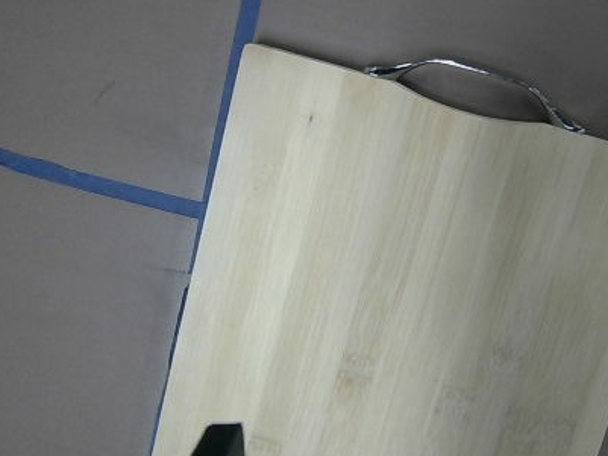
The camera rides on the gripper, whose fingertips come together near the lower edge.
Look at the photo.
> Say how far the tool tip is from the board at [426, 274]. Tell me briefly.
It measures 21.7 cm.
